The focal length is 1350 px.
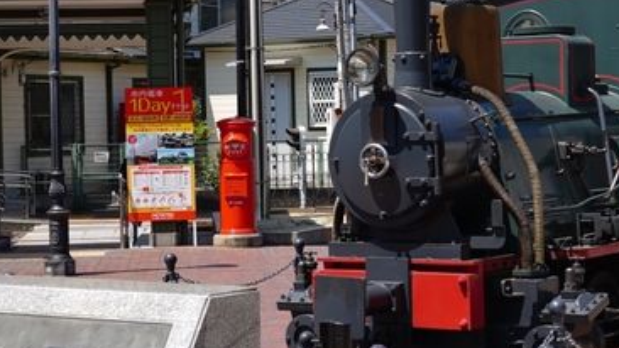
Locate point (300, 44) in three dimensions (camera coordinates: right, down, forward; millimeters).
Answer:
(-214, -3090, 32358)

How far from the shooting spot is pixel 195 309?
617 centimetres

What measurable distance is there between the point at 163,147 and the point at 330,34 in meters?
12.4

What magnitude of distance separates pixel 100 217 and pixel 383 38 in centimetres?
755

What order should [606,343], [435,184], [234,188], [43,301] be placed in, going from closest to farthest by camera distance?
[43,301] → [435,184] → [606,343] → [234,188]

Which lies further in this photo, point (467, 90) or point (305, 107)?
point (305, 107)

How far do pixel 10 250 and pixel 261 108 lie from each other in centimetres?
512

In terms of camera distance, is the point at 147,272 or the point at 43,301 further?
the point at 147,272

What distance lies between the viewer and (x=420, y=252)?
8.57 meters

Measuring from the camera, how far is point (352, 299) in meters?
8.32

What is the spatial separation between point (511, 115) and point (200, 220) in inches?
546

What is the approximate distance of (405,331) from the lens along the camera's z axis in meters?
8.61

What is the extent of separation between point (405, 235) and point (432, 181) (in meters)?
0.65

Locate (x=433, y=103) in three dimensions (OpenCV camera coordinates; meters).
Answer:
(0.77, -0.44, 8.37)

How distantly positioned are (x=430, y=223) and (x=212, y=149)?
21.0 metres

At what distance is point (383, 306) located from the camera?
8406 mm

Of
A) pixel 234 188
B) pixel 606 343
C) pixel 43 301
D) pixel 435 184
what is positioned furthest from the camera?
pixel 234 188

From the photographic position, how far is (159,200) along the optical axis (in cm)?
2009

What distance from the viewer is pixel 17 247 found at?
2104 cm

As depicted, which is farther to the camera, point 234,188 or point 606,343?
point 234,188

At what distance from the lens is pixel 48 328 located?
6568mm

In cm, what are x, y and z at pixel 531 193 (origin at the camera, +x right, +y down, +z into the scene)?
(143, 13, 863)

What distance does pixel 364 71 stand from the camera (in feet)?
27.7
